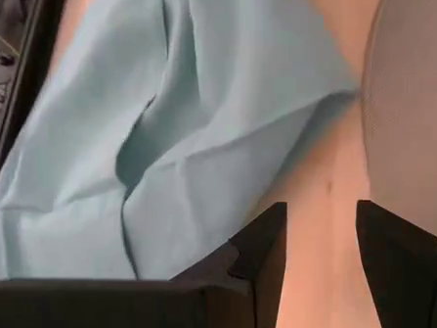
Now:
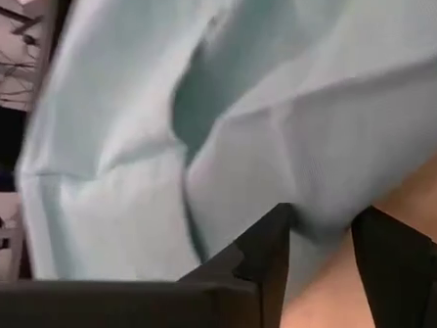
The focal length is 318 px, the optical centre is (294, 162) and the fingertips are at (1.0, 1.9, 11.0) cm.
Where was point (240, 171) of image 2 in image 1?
[161, 207]
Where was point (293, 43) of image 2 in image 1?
[198, 118]
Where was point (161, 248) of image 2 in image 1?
[103, 262]
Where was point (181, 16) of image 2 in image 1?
[128, 96]
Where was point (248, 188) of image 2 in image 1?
[166, 218]
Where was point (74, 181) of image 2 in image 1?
[34, 213]
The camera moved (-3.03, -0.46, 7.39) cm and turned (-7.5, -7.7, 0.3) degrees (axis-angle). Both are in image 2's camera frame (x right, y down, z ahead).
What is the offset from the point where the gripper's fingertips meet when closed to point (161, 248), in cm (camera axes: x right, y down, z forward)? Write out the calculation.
Match in image 1: (103, 262)
Lens distortion: small
With the camera's turn undone = (103, 262) rotated by (7.5, 7.7, -0.3) degrees = (162, 214)
Shift in y = 214 − 248 = -34 px
Pixels from centre = 214 − 162 = 52 px
Depth = (focal length × move down − pixels from centre × move ahead) / shift = (318 × (-0.46) − 52 × 7.39) / (-34) = (-146.28 − 384.28) / (-34) = -530.56 / (-34) = 15.6 cm
Right of the camera = (x − centre x) × depth / focal length = (161 − 294) × 15.6 / 318 = -6.5 cm
Down from the camera = (y − centre y) × depth / focal length = (248 − 162) × 15.6 / 318 = 4.2 cm
Offset = (right, down, depth) − fingertips = (-6.5, 4.2, 15.6) − (1.0, 1.9, 11.0) = (-7.5, 2.3, 4.6) cm
Would the fingertips close on that exact spot? no
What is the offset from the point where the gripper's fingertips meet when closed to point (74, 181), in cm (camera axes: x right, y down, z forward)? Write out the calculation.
Match in image 1: (34, 213)
Lens distortion: small, but the parallax is too slight for a reliable depth
Depth by eye ≈ 20.0 cm
Right of the camera ≈ -14.0 cm
Down from the camera ≈ 1.2 cm
Offset = (right, down, depth) − fingertips = (-14.0, 1.2, 20.0) − (1.0, 1.9, 11.0) = (-15.0, -0.7, 9.0) cm
Would the fingertips close on that exact spot? no
